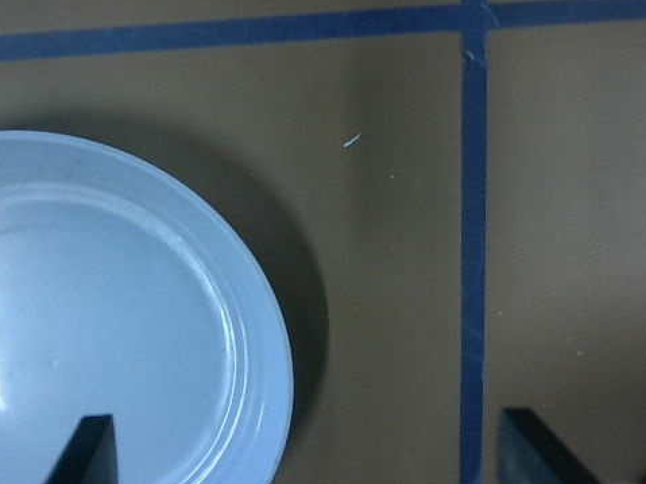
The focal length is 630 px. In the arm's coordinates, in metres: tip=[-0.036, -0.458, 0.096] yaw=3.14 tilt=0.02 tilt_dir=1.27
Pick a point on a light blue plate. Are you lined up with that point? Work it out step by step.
Light blue plate: pixel (24, 283)
Where the gripper would land: (286, 303)
Error right in the image ~ -0.108 m
Error up in the image ~ 0.012 m
Image right, in the arm's axes = (cos(yaw), sin(yaw)) = (cos(3.14), sin(3.14)) = (-1.000, 0.002)
Image up, in the arm's axes = (-sin(yaw), cos(yaw)) = (-0.002, -1.000)
Move = error right * image right + error up * image up = -0.108 * (-1.000, 0.002) + 0.012 * (-0.002, -1.000) = (0.108, -0.012) m
New position = tip + move = (-0.036, -0.458) + (0.108, -0.012) = (0.072, -0.470) m
Length of the move = sqrt(0.108**2 + (-0.012)**2) = 0.109 m
Lined up (within 0.02 m)? 0.109 >= 0.02, so no
